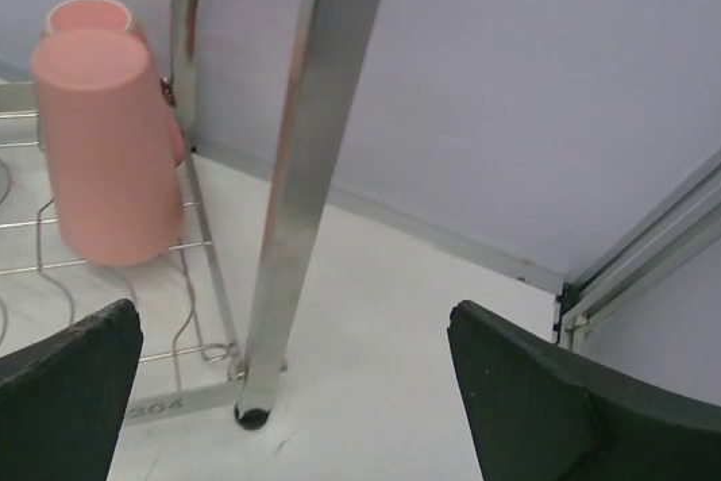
measured depth of the pink cup near column 119, row 208: 318 millimeters
real length of the pink cup near column 119, row 208: 144 millimeters
breadth of the pink cup near column 119, row 208: 67 millimeters
